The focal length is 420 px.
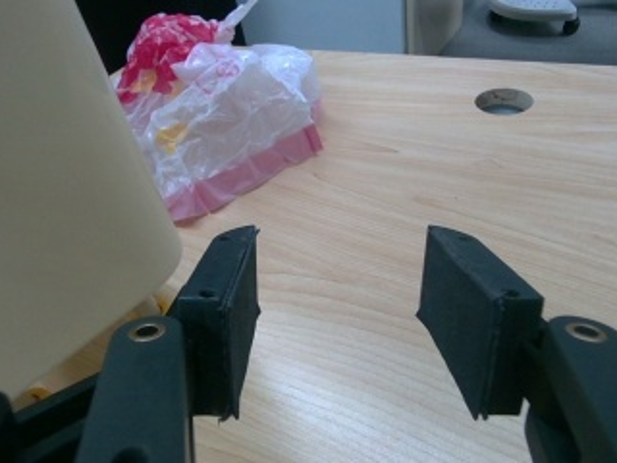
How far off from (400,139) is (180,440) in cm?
35.4

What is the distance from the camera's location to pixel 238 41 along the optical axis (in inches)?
60.28

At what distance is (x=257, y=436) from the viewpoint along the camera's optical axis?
0.212 m

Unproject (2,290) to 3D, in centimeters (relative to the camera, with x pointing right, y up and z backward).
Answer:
(-11.1, -2.1, -14.9)

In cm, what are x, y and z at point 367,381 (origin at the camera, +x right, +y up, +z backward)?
(3.1, -8.0, -22.2)

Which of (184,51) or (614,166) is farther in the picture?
(184,51)

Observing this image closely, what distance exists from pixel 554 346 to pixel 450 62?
45.6 centimetres

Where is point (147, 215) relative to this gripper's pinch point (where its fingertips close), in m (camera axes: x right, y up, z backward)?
(-0.078, 0.015, -0.068)

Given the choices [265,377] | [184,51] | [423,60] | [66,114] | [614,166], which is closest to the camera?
[66,114]

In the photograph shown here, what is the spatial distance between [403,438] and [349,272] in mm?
107

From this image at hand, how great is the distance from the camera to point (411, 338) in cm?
23.5

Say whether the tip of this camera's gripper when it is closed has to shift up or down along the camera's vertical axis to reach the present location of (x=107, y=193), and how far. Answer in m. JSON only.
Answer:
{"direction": "up", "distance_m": 0.023}

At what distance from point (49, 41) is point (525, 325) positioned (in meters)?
0.153

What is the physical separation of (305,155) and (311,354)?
0.192m

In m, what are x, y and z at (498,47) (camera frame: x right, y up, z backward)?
(0.752, 0.729, -1.654)

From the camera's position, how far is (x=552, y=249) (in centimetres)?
26.0

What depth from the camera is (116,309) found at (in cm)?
18.4

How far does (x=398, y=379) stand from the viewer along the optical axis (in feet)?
0.722

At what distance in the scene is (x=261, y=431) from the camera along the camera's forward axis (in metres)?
0.214

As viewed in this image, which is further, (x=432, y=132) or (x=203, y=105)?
(x=432, y=132)

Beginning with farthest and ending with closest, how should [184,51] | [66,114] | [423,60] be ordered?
[423,60] → [184,51] → [66,114]

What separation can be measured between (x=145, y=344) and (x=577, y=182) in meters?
0.322

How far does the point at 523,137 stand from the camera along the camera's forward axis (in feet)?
1.125

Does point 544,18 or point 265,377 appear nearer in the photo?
point 265,377

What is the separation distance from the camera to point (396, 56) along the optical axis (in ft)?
1.613

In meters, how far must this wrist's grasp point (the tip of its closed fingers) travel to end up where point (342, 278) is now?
0.164

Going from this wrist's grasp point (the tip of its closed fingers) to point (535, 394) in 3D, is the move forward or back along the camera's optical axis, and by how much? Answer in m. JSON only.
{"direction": "back", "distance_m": 0.042}
